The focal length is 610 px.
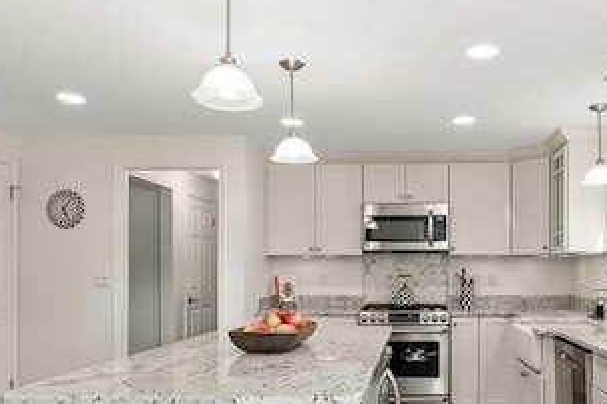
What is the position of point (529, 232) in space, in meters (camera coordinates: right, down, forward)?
(1.94, 0.26, 4.97)

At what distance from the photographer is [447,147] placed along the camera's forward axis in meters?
5.10

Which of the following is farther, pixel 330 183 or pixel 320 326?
pixel 330 183

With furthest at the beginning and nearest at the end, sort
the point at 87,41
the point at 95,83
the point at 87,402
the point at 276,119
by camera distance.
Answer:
1. the point at 276,119
2. the point at 95,83
3. the point at 87,41
4. the point at 87,402

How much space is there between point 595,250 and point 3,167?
4.49 meters

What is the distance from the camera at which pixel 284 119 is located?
4303mm

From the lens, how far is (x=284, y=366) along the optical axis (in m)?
1.95

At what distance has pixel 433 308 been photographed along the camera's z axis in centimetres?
500

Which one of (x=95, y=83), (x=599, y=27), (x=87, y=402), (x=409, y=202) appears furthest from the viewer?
(x=409, y=202)

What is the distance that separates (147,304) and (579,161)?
4.09 m

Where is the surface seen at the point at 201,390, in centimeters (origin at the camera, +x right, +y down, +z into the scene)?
(-25, 49, 157)

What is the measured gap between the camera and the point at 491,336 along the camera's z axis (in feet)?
15.8

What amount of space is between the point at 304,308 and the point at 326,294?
25 cm

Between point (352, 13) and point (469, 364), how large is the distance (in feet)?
10.8

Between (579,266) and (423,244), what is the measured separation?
137cm

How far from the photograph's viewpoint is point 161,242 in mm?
6169

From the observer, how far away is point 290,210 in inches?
215

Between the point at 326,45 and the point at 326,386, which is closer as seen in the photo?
the point at 326,386

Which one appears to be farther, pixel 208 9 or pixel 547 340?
pixel 547 340

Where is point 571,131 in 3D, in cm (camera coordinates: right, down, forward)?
(197, -52, 427)

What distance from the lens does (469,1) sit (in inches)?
94.2

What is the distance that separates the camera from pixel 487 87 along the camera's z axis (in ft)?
11.3

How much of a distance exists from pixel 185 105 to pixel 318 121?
2.91ft
